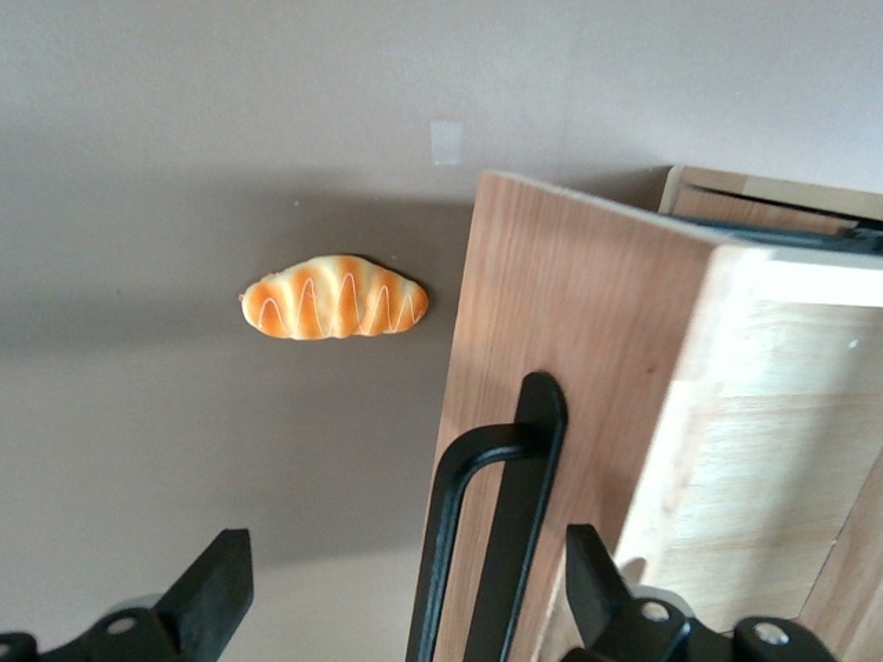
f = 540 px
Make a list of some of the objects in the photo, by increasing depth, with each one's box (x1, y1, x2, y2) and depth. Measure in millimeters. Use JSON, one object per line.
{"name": "wooden drawer cabinet", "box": [436, 168, 883, 662], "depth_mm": 170}
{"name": "toy bread", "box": [241, 255, 428, 339], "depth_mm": 378}

